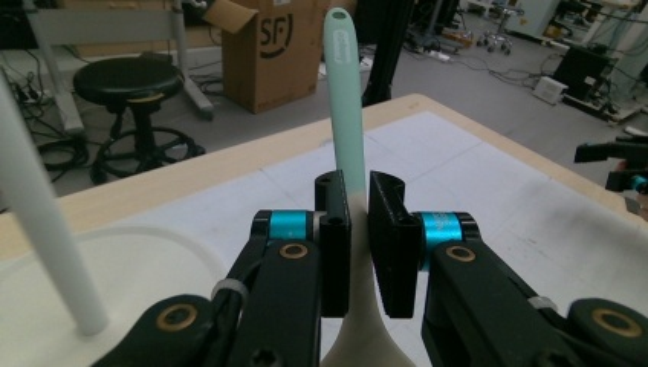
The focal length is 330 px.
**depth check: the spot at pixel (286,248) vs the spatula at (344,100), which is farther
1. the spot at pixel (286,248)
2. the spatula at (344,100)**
2. the spatula at (344,100)

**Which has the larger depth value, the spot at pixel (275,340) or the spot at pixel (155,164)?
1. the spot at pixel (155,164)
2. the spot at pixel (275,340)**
1. the spot at pixel (155,164)

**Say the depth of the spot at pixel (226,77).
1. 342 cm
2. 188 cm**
2. 188 cm

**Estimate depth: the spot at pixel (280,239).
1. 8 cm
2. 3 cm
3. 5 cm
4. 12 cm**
1. 8 cm

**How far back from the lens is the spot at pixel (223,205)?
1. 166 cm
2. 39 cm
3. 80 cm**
2. 39 cm

